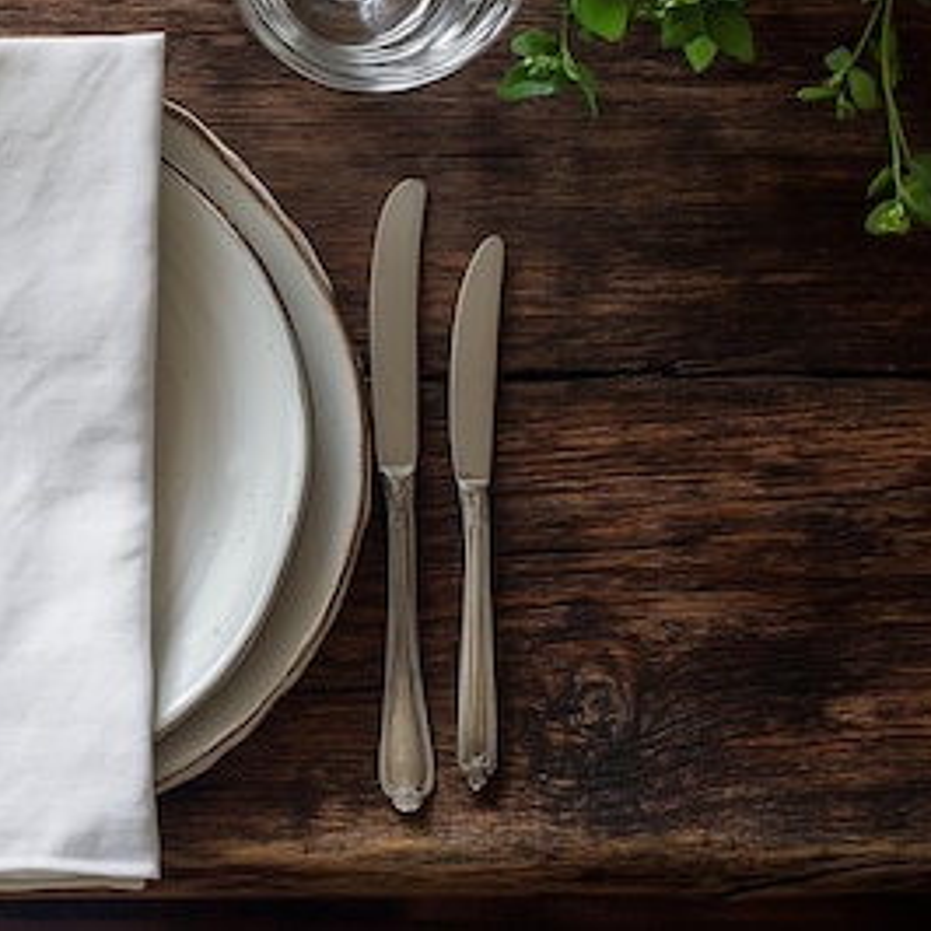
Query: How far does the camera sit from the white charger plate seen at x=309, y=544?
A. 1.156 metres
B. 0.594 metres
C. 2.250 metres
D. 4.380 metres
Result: A
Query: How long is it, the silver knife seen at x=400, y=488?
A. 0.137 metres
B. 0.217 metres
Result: B
